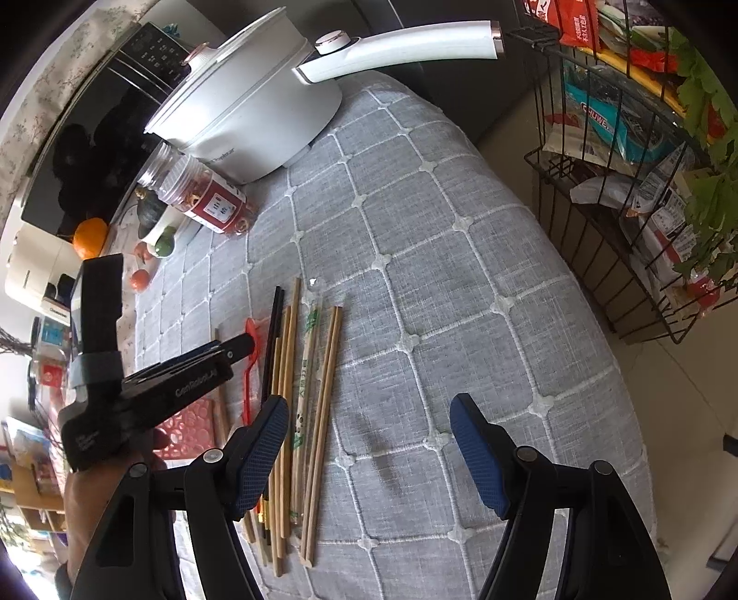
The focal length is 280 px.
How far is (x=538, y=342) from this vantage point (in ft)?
0.515

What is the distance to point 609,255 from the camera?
9.66 inches

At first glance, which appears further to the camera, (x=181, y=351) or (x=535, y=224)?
(x=181, y=351)

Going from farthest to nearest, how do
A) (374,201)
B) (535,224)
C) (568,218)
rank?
(568,218), (374,201), (535,224)

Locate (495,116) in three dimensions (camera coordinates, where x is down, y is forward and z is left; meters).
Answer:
(-0.495, 0.492, -0.293)

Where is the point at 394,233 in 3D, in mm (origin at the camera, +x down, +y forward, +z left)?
(-74, 221, -18)

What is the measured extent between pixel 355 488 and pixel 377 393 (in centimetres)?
7.3

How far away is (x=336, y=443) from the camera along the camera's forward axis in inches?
7.86

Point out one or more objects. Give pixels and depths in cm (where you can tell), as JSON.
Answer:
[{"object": "red spoon", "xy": [252, 360]}, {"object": "wire rack", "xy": [637, 185]}, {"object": "white electric pot", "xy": [249, 102], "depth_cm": 20.3}, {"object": "wooden chopsticks", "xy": [326, 388], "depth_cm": 21.1}]

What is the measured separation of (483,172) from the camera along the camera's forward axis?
0.200m

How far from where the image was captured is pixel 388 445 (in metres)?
0.183

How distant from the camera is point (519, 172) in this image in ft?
1.591

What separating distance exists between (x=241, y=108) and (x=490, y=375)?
0.328 m

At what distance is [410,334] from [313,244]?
0.129 m

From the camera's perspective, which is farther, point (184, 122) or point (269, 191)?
point (269, 191)

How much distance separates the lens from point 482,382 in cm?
16.8

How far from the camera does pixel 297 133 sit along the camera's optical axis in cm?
26.7

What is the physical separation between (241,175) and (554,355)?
1.222ft
